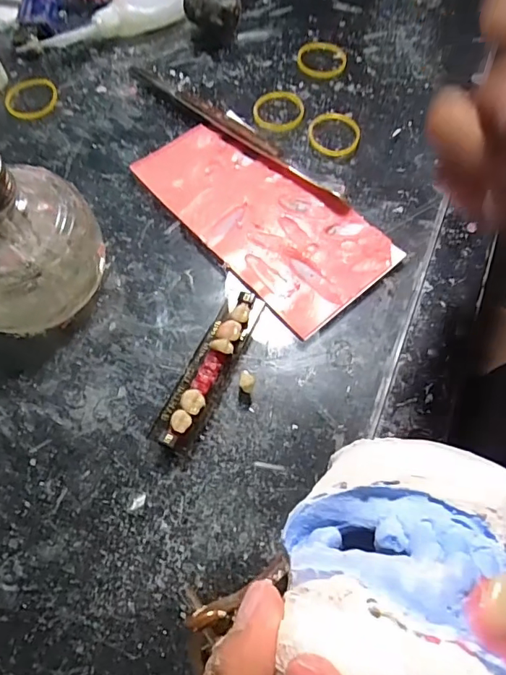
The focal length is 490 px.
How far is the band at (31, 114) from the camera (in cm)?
31.0
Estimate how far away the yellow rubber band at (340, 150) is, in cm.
29.6
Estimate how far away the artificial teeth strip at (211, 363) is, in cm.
22.8
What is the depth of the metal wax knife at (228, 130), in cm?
29.3
